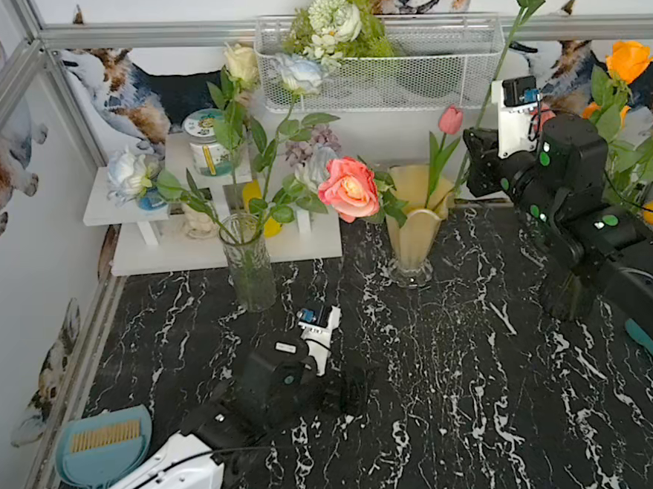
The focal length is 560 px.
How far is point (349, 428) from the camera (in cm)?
91.8
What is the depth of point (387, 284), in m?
1.108
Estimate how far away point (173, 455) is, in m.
0.546
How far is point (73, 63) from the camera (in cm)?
99.6
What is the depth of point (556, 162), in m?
0.580
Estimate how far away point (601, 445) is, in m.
0.891
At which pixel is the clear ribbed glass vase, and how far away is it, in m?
(255, 284), 1.011 m
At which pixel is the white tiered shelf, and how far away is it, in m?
(203, 204), 0.890 m
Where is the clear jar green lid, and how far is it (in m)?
(207, 153), 0.933 m
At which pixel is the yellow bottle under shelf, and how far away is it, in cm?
(272, 228), 115.4 cm
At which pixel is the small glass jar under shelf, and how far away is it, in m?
(194, 225), 1.174 m
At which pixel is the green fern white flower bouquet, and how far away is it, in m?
(341, 24), 0.789 m
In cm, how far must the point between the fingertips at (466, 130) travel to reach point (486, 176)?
10.4
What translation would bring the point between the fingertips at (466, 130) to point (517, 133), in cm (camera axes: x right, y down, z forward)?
4.3, 2.5, -9.7
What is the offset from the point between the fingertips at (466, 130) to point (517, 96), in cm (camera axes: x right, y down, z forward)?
3.3, -1.0, -13.2
